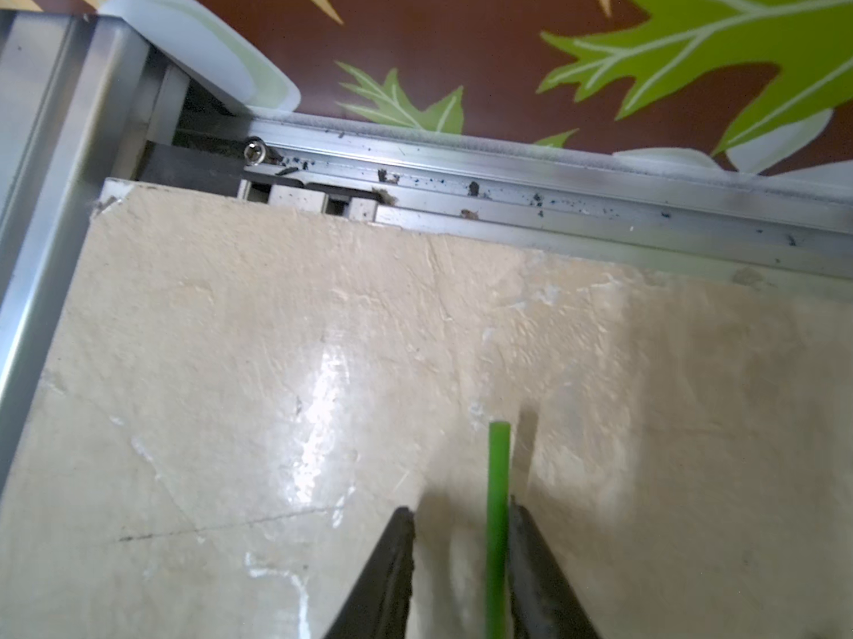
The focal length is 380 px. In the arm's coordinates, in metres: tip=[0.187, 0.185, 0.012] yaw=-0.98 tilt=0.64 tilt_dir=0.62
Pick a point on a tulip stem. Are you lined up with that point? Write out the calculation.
Tulip stem: pixel (497, 479)
Going straight down, the gripper lands at: (464, 521)
Offset right in the image ≈ 0.008 m
Offset up in the image ≈ 0.012 m
Image right, in the arm's axes = (cos(yaw), sin(yaw)) = (cos(-0.98), sin(-0.98)) = (0.557, -0.830)
Image up, in the arm's axes = (-sin(yaw), cos(yaw)) = (0.830, 0.557)
Move = offset right × image right + offset up × image up = 0.008 × (0.557, -0.830) + 0.012 × (0.830, 0.557) = (0.014, 0.000) m
Target = tip + move = (0.187, 0.185) + (0.014, 0.000) = (0.201, 0.185) m
Distance to move = √(0.014² + 0.000²) = 0.014 m
Lined up (within 0.02 m)? 0.014 < 0.02, so yes
